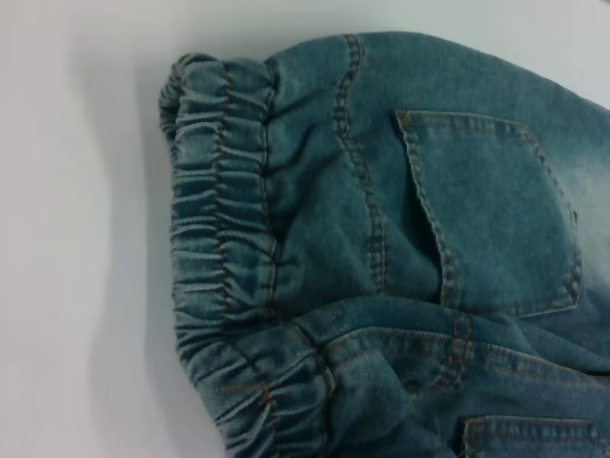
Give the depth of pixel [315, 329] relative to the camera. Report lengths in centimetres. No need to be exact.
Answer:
23 cm
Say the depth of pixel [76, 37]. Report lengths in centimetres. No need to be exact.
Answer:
22 cm
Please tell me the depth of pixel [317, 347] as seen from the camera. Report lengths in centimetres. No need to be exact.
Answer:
23 cm
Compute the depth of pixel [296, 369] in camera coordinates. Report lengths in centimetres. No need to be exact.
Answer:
22 cm
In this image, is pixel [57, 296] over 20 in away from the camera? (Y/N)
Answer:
N
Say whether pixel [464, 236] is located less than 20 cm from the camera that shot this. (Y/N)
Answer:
N
